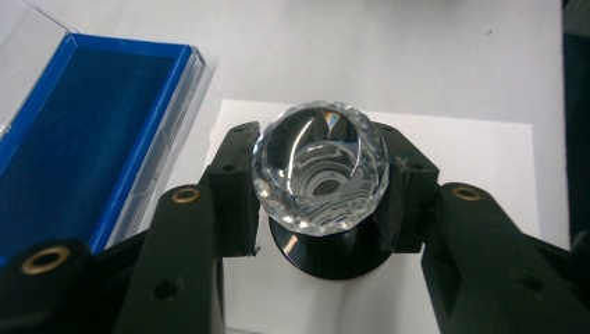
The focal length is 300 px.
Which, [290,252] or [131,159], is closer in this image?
[290,252]

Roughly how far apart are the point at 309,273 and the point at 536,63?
147 millimetres

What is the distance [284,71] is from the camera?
16.6cm

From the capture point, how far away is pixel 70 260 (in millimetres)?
58

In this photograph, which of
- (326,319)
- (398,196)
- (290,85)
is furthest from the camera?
(290,85)

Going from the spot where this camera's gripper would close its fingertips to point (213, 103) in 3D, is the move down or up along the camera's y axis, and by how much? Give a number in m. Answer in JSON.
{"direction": "up", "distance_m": 0.030}

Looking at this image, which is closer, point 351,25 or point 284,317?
point 284,317

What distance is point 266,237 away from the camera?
134 mm

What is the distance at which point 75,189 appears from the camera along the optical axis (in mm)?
142

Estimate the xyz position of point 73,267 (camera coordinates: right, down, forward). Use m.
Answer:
(-0.042, 0.019, 0.056)

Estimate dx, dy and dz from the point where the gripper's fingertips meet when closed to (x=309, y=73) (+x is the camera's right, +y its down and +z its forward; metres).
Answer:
(0.003, -0.046, 0.055)

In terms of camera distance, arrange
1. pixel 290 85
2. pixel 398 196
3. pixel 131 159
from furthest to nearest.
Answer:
pixel 290 85, pixel 131 159, pixel 398 196

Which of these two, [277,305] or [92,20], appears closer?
[277,305]

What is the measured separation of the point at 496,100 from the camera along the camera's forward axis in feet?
0.47

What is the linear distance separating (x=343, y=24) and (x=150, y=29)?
12.3 cm

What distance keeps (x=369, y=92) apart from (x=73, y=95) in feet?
0.52

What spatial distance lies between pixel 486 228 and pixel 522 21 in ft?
0.48

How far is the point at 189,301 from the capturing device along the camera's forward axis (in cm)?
5.0

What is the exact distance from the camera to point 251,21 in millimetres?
183

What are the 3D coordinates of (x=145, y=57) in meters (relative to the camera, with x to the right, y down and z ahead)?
(-0.083, -0.061, 0.166)

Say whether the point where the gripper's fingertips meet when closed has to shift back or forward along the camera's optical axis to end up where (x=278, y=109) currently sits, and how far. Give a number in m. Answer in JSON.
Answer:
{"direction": "forward", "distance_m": 0.050}

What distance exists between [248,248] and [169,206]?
0.03 metres

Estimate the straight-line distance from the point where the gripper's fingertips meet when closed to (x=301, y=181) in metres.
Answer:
0.01

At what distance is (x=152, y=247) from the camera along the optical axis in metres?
0.06

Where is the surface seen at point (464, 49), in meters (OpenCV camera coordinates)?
(0.087, -0.061, 0.154)

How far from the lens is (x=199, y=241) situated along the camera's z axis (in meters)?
0.06

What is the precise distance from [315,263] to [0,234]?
0.15m
